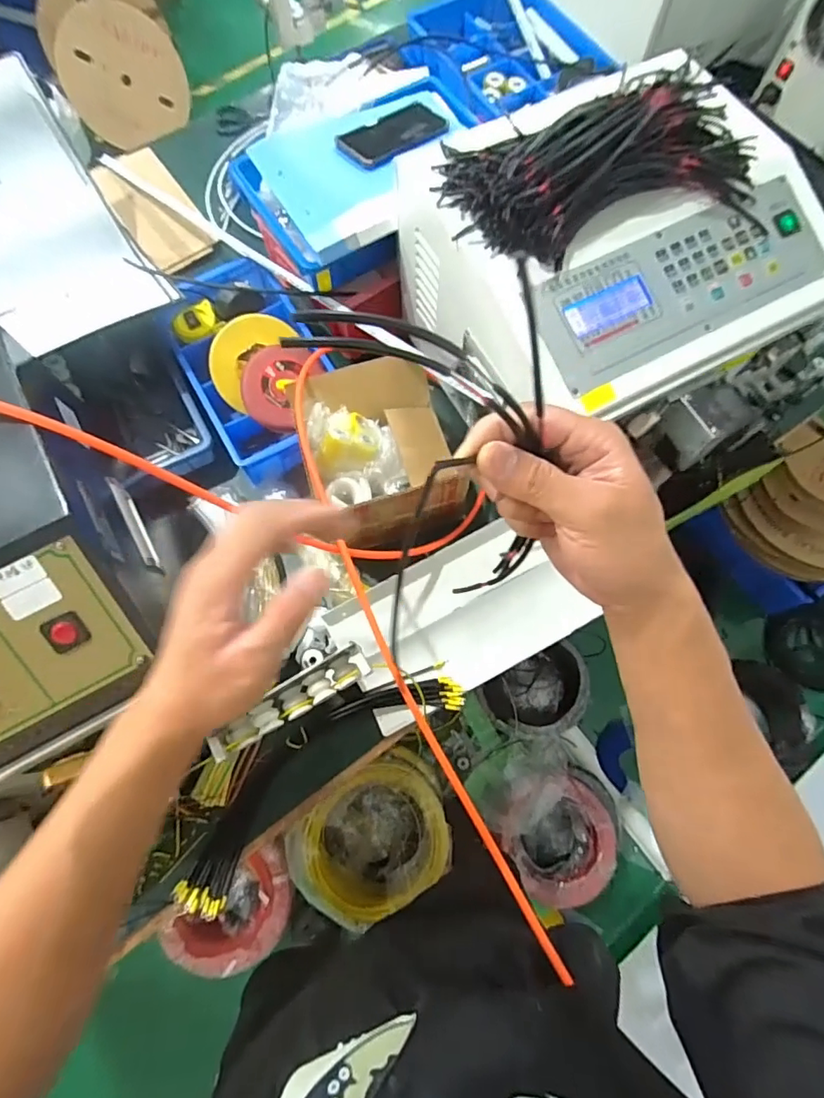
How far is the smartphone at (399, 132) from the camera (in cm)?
77.3
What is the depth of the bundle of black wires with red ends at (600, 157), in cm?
57.7
